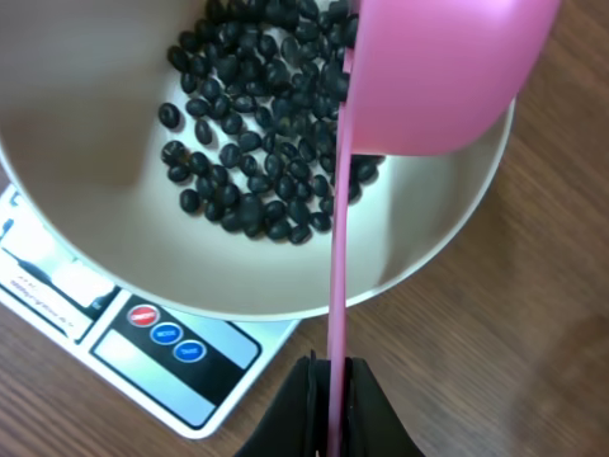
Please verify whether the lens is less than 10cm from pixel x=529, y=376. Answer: no
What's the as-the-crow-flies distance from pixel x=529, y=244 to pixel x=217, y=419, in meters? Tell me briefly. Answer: The estimated distance from pixel x=217, y=419 to pixel x=529, y=244 is 0.198m.
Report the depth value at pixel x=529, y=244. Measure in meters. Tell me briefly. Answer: The camera is separated from pixel x=529, y=244 by 0.234m.
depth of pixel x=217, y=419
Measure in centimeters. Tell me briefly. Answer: Looking through the camera, pixel x=217, y=419 is about 20.8cm away.
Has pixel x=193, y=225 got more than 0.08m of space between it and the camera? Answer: yes
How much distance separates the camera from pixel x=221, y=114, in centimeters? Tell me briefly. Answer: Looking through the camera, pixel x=221, y=114 is about 19.3cm away.
